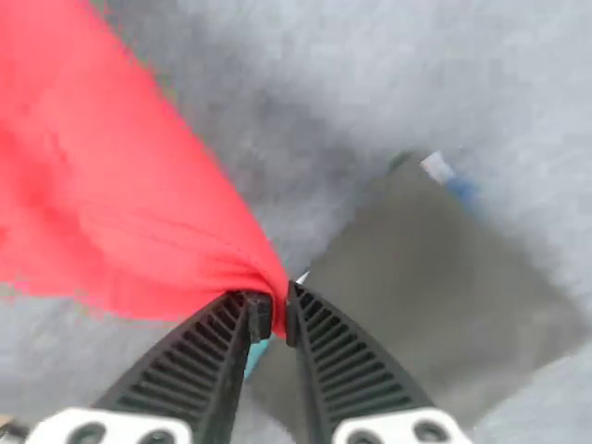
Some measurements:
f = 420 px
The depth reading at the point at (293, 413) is twenty-four centimetres.
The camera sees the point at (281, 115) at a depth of twenty-eight centimetres.
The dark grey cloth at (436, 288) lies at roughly twenty-five centimetres from the camera.
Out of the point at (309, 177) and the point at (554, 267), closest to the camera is the point at (309, 177).
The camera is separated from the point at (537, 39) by thirty-two centimetres.
